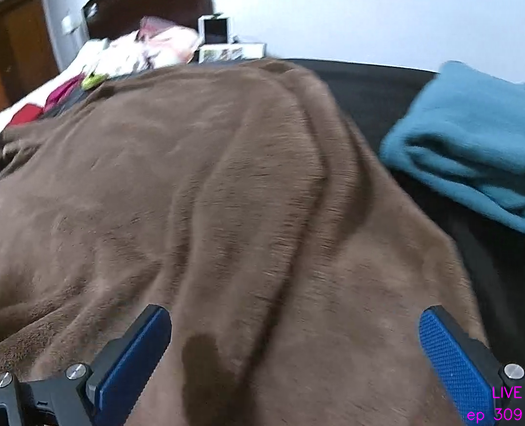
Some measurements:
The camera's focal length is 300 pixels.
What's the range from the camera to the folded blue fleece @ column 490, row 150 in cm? 16.9 centimeters.
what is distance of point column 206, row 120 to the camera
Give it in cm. Close to 34.2 centimeters.
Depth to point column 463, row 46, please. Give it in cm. Its depth is about 68.1 centimeters.
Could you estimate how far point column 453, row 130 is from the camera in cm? 18.9 centimeters from the camera.
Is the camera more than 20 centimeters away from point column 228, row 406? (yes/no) no
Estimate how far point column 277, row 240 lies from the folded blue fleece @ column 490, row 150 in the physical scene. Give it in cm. About 16.6 centimeters.
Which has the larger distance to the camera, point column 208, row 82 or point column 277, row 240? Point column 208, row 82 is deeper.
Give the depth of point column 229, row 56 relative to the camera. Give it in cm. About 97.2 centimeters from the camera.
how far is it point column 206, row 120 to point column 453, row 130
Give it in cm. Somewhere around 26.3 centimeters.
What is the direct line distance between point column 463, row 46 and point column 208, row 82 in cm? roughly 80.5 centimeters
